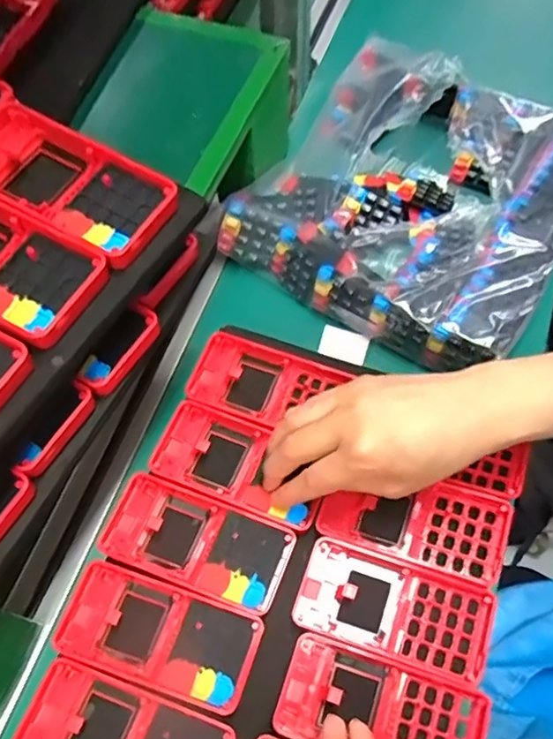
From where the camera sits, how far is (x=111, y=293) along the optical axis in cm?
32.5

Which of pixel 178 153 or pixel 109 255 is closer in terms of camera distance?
pixel 109 255

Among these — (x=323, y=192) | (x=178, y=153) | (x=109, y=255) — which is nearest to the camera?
(x=109, y=255)

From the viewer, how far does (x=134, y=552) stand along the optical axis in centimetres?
35.4

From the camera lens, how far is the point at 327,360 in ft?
1.46

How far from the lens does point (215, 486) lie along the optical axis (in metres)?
0.39

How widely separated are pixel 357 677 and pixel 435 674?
0.158 feet

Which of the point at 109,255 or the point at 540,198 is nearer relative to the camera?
the point at 109,255

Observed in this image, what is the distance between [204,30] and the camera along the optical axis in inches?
21.87

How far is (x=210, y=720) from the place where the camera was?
291 millimetres

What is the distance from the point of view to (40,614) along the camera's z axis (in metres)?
0.37

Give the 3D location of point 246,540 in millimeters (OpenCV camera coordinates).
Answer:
(-20, 120, 355)

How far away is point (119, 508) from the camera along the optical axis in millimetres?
377

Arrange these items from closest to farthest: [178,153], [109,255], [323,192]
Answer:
1. [109,255]
2. [178,153]
3. [323,192]

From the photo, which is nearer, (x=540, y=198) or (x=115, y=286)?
(x=115, y=286)

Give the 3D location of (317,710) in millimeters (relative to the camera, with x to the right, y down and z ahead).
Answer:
(25, 209, 299)

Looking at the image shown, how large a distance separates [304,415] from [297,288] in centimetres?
19.0

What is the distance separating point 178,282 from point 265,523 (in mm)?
169

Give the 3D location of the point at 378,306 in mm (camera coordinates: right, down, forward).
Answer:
(83, -39, 473)

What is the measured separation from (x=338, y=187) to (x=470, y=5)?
70.9 centimetres

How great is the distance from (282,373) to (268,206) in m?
0.19

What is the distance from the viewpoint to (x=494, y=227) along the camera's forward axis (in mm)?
512

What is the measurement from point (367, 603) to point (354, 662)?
38 millimetres
